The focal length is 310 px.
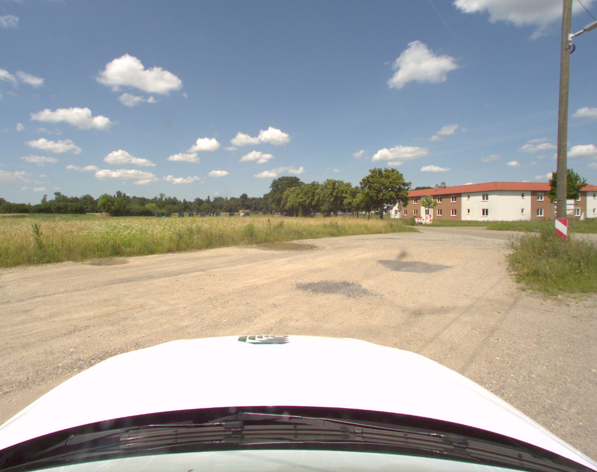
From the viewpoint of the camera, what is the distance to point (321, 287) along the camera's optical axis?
681 cm

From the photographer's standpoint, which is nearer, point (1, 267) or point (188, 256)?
point (1, 267)

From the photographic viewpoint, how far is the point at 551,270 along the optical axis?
7.54m

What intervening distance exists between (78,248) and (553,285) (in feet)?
44.8

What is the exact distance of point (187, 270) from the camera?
8.75 m

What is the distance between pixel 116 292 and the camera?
19.9ft

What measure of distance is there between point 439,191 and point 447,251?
66768 millimetres

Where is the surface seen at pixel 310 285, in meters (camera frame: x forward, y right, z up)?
(6.95, 0.21, -1.06)

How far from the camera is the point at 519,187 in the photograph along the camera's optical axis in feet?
199

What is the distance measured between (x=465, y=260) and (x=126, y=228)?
49.3 feet

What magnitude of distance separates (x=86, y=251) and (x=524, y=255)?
14188 mm

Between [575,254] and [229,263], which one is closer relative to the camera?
[575,254]

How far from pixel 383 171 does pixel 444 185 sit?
25301 millimetres

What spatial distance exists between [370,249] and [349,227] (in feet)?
41.0

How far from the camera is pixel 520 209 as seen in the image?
59.9 m

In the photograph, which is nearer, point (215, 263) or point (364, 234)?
point (215, 263)

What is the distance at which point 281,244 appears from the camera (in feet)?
62.1

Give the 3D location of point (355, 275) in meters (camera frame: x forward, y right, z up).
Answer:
(8.13, 1.36, -0.98)

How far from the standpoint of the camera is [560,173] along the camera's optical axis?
3336 cm

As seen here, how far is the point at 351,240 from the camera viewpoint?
20.2 m

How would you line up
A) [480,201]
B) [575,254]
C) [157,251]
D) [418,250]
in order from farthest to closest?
[480,201]
[418,250]
[157,251]
[575,254]

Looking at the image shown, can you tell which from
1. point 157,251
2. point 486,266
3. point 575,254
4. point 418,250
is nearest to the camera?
point 575,254

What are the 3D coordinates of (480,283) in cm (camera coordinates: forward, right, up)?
(728, 382, -99)
